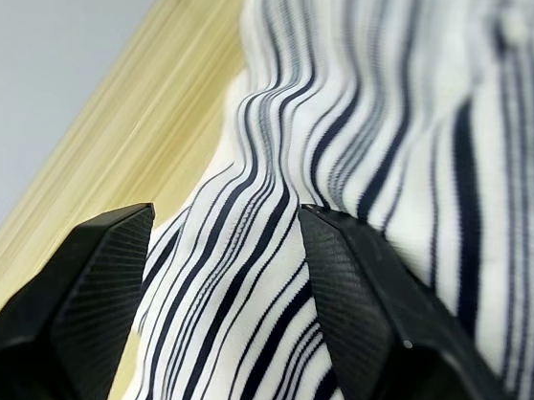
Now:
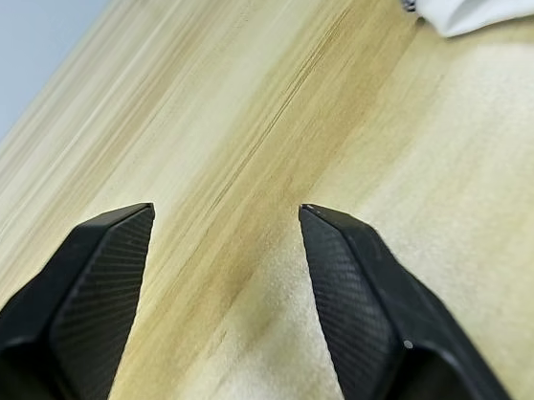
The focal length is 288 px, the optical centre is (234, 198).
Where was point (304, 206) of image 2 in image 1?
on the gripper
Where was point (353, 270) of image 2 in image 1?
on the gripper
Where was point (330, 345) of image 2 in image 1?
on the gripper
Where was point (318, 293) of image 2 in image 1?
on the gripper
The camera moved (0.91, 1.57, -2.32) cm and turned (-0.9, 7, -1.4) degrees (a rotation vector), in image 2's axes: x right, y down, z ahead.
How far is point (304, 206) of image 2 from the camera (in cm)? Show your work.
In image 1: it moves with the camera, so can't triangulate
Depth by eye ≈ 9.8 cm
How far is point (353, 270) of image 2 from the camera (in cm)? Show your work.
In image 1: it moves with the camera, so can't triangulate
Depth by eye ≈ 6.2 cm
